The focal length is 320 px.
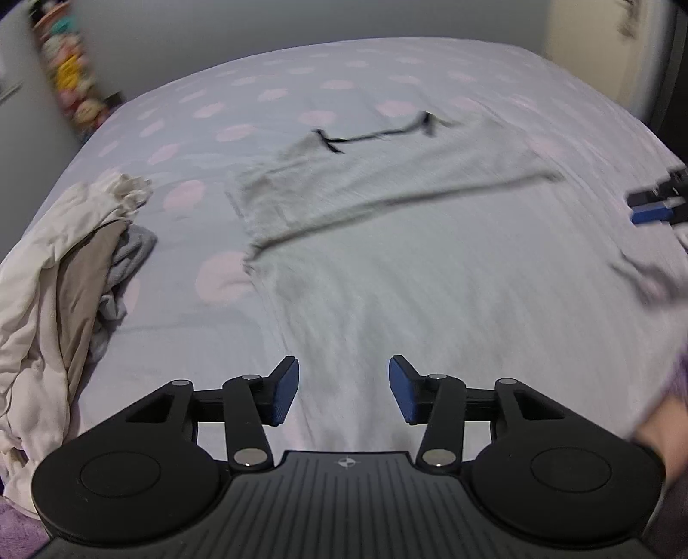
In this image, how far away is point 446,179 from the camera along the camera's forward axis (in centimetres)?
38.0

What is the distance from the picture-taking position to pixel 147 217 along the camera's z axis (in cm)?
38.9

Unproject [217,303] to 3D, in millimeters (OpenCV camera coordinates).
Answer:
(-130, 15, 301)

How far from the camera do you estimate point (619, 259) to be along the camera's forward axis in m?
0.299

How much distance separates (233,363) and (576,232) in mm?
417

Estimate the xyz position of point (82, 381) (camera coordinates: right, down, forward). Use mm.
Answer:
(-295, 103, 254)

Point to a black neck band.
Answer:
[380,133]

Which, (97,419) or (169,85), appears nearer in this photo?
(97,419)

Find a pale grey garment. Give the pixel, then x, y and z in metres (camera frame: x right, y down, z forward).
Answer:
(387, 241), at (0.041, -0.049, 0.328)

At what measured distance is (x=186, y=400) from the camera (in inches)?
3.22

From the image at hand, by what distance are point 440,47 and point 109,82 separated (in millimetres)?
1855

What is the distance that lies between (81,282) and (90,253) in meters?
0.041

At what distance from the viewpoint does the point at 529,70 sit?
699 millimetres

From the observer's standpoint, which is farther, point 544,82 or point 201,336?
point 544,82

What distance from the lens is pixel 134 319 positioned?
0.296 metres

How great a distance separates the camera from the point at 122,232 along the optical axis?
1.112 feet

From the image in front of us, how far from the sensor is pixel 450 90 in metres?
0.565

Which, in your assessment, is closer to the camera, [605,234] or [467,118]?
[605,234]

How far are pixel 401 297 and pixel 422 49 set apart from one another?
3.036 feet
